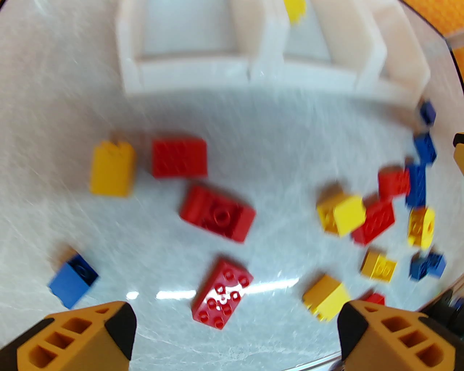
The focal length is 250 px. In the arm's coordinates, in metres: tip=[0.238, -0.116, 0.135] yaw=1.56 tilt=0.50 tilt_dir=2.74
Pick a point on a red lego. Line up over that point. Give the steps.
Red lego: pixel (216, 301)
Spot straight below the gripper: (189, 242)
Gap right in the image ≈ 0.021 m
Gap up in the image ≈ -0.053 m
Image right, in the arm's axes = (cos(yaw), sin(yaw)) = (cos(1.56), sin(1.56)) = (0.011, 1.000)
Image up, in the arm's axes = (-sin(yaw), cos(yaw)) = (-1.000, 0.011)
Move = gap right × image right + gap up × image up = 0.021 × (0.011, 1.000) + (-0.053) × (-1.000, 0.011) = (0.053, 0.020) m
Goal = tip + move = (0.238, -0.116) + (0.053, 0.020) = (0.291, -0.096) m
Distance to move = √(0.053² + 0.020²) = 0.057 m
Lined up to begin with (within 0.02 m)? 0.057 ≥ 0.02, so no
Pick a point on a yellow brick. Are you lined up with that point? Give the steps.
Yellow brick: pixel (113, 166)
Spot straight below the gripper: (189, 242)
Gap right in the image ≈ -0.063 m
Gap up in the image ≈ 0.066 m
Image right, in the arm's axes = (cos(yaw), sin(yaw)) = (cos(1.56), sin(1.56)) = (0.011, 1.000)
Image up, in the arm's axes = (-sin(yaw), cos(yaw)) = (-1.000, 0.011)
Move = gap right × image right + gap up × image up = -0.063 × (0.011, 1.000) + 0.066 × (-1.000, 0.011) = (-0.067, -0.062) m
Goal = tip + move = (0.238, -0.116) + (-0.067, -0.062) = (0.171, -0.178) m
Distance to move = √((-0.067)² + (-0.062)²) = 0.091 m
Lined up (within 0.02 m)? 0.091 ≥ 0.02, so no
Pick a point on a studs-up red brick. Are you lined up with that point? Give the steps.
Studs-up red brick: pixel (178, 157)
Spot straight below the gripper: (189, 242)
Gap right in the image ≈ -0.011 m
Gap up in the image ≈ 0.074 m
Image right, in the arm's axes = (cos(yaw), sin(yaw)) = (cos(1.56), sin(1.56)) = (0.011, 1.000)
Image up, in the arm's axes = (-sin(yaw), cos(yaw)) = (-1.000, 0.011)
Move = gap right × image right + gap up × image up = -0.011 × (0.011, 1.000) + 0.074 × (-1.000, 0.011) = (-0.074, -0.010) m
Goal = tip + move = (0.238, -0.116) + (-0.074, -0.010) = (0.164, -0.126) m
Distance to move = √((-0.074)² + (-0.010)²) = 0.075 m
Lined up (within 0.02 m)? 0.075 ≥ 0.02, so no
